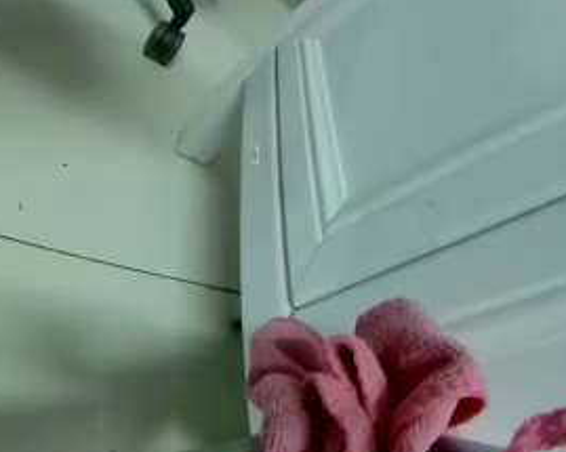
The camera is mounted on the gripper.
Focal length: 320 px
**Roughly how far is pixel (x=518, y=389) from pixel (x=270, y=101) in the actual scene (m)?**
0.290 m

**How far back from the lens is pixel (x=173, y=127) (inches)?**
19.1 in

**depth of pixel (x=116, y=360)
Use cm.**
28.8 cm

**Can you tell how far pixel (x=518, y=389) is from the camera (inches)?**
3.3 in

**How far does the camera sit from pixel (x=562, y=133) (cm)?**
9.9 cm

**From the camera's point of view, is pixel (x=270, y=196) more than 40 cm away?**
No

